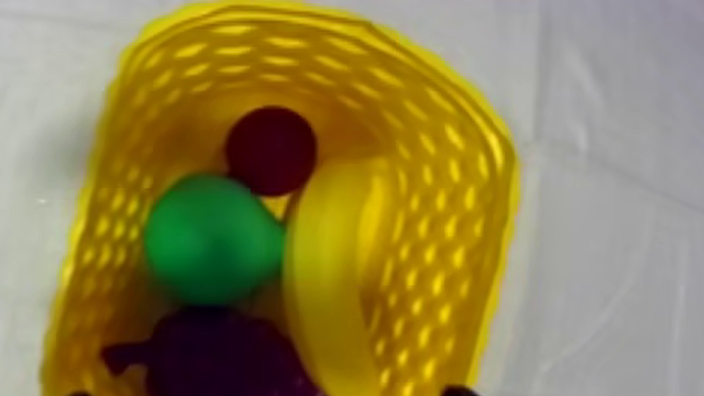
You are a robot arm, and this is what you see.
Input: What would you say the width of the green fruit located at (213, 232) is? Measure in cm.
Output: about 6.0 cm
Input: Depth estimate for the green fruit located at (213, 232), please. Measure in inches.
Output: about 10.3 in
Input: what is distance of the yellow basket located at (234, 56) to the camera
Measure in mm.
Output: about 256 mm
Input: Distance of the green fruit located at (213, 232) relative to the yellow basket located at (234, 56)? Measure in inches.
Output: about 3.2 in
